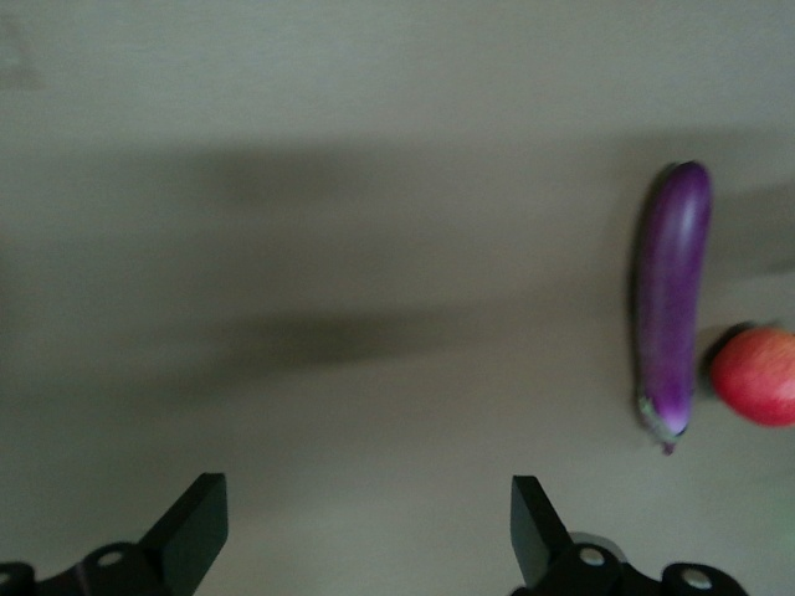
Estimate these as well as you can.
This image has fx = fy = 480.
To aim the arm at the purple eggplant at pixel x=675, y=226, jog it 188 mm right and 99 mm up.
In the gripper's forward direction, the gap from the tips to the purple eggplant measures 156 mm.
